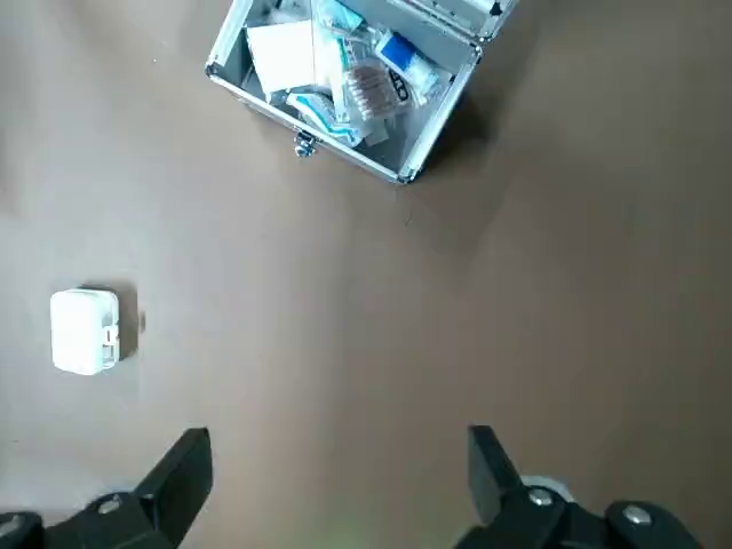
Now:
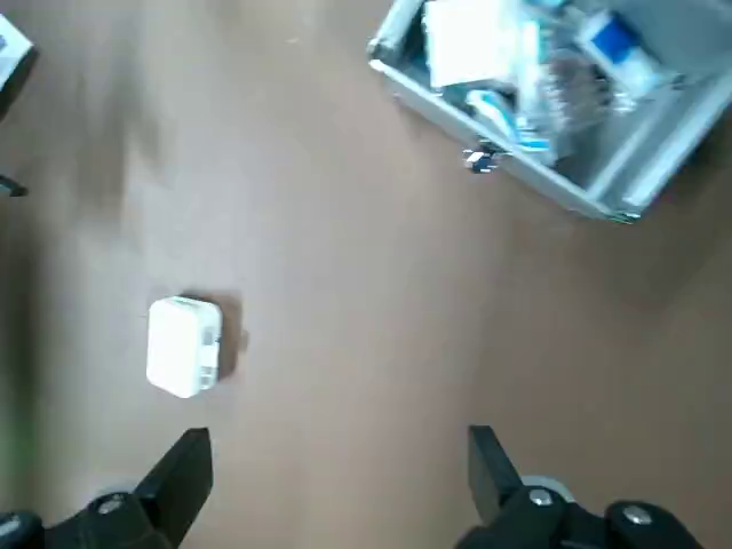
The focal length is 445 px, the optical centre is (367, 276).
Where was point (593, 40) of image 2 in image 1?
[382, 52]
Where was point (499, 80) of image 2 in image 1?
[319, 85]
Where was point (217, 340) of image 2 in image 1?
[117, 323]
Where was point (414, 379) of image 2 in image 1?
[291, 334]
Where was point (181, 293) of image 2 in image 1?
[79, 284]
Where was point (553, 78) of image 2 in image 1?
[355, 81]
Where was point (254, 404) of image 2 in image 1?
[157, 376]
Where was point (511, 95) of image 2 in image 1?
[331, 96]
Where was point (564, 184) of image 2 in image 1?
[366, 161]
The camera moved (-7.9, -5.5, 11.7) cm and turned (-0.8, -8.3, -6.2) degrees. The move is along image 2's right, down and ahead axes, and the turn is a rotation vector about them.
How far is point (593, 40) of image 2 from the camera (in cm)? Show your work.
Match in image 1: (382, 52)
Lens distortion: small
With the camera's turn undone = (382, 52) rotated by (0.8, 8.3, 6.2) degrees = (473, 46)
Disparity in x = 473 - 593 = -120 px
Pixels from centre = 473 - 367 = 106 px
Depth = (focal length * move right - pixels from centre * move ahead) / disparity = (445 * (-7.9) - 106 * 11.7) / (-120) = (-3515.5 - 1240.2) / (-120) = -4755.7 / (-120) = 39.6 cm
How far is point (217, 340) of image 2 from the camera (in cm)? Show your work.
Match in image 1: (117, 323)
Lens distortion: small
With the camera's turn undone = (117, 323) rotated by (0.8, 8.3, 6.2) degrees = (193, 292)
Disparity in y = 292 - 340 = -48 px
Pixels from centre = 292 - 276 = 16 px
Depth = (focal length * move down - pixels from centre * move ahead) / disparity = (445 * (-5.5) - 16 * 11.7) / (-48) = (-2447.5 - 187.2) / (-48) = -2634.7 / (-48) = 54.9 cm
